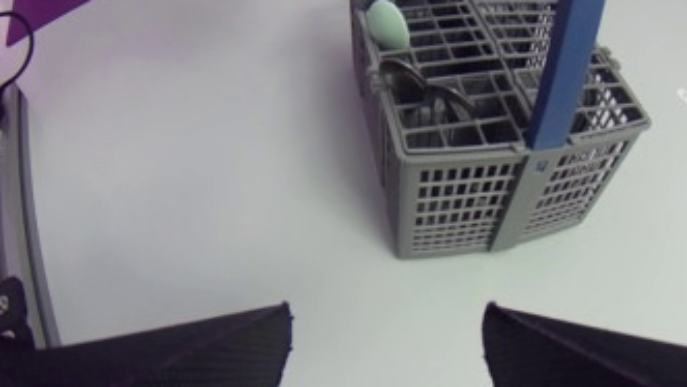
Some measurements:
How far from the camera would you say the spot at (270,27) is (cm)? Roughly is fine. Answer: 48 centimetres.
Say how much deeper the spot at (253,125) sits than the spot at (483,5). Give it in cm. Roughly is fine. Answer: 11 centimetres.
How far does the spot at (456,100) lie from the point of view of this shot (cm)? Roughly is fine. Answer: 21 centimetres.
